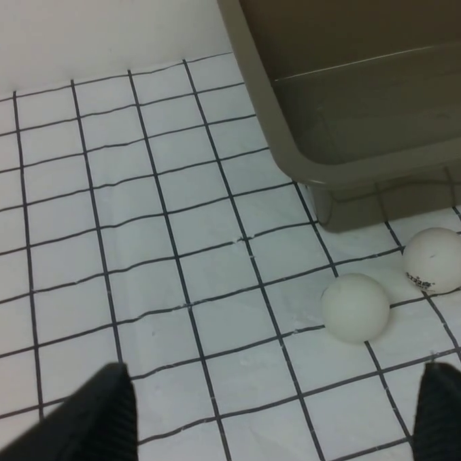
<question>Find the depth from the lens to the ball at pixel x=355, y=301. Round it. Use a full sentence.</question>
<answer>The ball at pixel x=355, y=301 has a depth from the camera of 35 cm.</answer>
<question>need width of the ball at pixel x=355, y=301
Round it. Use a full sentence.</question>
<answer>In reality, the ball at pixel x=355, y=301 is 4 cm wide.</answer>
